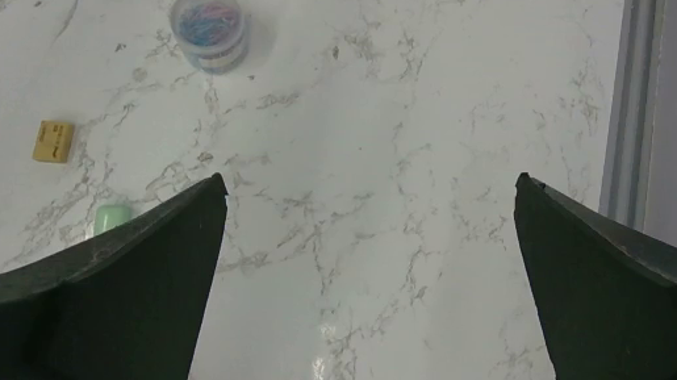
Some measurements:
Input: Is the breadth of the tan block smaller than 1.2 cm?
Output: Nope.
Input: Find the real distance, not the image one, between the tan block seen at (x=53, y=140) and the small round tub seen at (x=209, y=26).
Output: ~15.5 cm.
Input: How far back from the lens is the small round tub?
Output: ~42.1 cm.
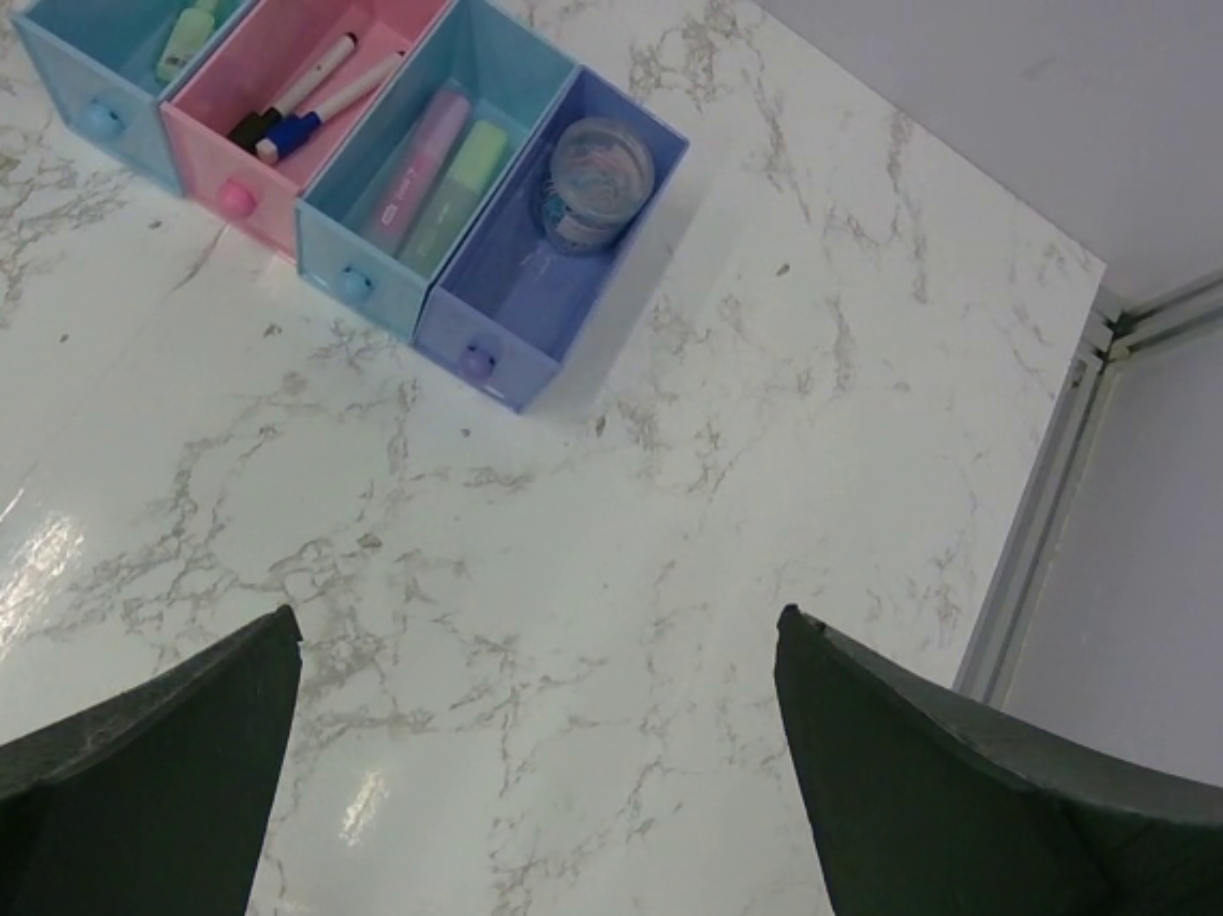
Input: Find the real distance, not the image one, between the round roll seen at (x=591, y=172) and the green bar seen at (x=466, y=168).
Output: ~7.3 cm.
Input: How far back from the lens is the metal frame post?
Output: ~60.9 cm.
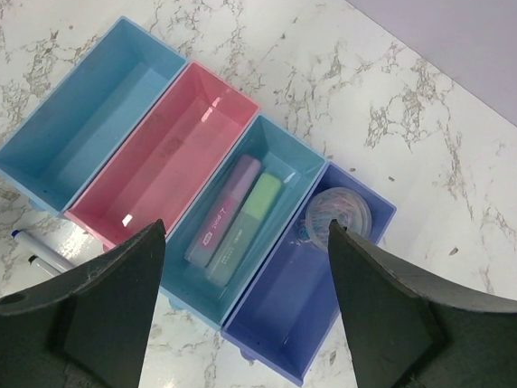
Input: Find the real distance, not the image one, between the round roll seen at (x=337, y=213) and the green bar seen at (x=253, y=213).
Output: ~7.9 cm.
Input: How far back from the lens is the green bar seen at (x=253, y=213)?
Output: ~34.3 cm.
